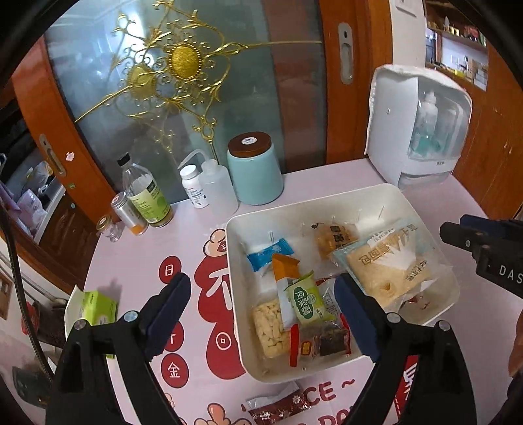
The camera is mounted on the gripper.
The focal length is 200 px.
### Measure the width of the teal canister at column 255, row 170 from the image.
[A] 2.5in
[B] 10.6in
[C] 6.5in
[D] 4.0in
[D] 4.0in

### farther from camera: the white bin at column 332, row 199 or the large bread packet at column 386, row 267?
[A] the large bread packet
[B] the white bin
[B] the white bin

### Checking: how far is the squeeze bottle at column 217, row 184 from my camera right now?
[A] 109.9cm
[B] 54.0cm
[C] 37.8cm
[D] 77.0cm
[C] 37.8cm

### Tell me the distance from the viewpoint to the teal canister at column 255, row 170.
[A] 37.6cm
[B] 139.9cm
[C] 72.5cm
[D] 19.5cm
[A] 37.6cm

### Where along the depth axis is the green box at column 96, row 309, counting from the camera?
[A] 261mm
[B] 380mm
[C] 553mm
[A] 261mm

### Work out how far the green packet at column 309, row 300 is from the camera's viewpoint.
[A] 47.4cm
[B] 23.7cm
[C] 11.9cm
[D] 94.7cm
[B] 23.7cm

